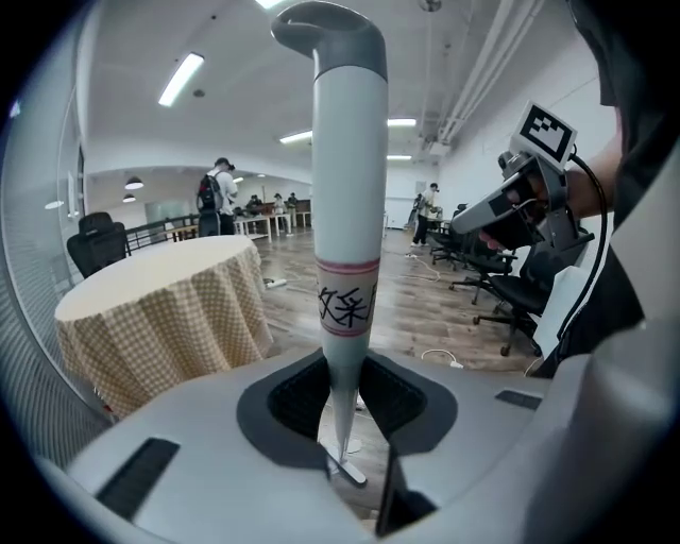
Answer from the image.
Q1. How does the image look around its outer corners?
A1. The corners are dark, with a rounded black border like that of a fisheye lens.

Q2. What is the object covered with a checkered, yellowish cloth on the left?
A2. A round table

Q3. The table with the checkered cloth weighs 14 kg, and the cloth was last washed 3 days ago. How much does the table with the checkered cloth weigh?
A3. The table with the checkered cloth weighs 14 kg.

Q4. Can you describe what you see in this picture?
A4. A gripper holds a white and grey object with handwritten characters on its label, in a large room with a wood-look floor, a cloth-covered table, black office chairs and several people.

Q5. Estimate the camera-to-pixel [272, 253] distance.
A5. about 3.2 m

